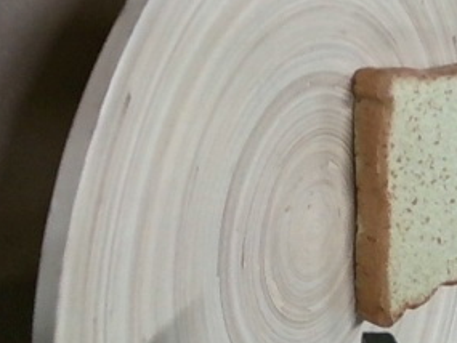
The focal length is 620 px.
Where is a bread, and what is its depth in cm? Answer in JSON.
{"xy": [454, 138], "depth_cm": 29.3}
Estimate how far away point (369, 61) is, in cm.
28.0
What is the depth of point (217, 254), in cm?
20.9
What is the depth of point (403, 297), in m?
0.281
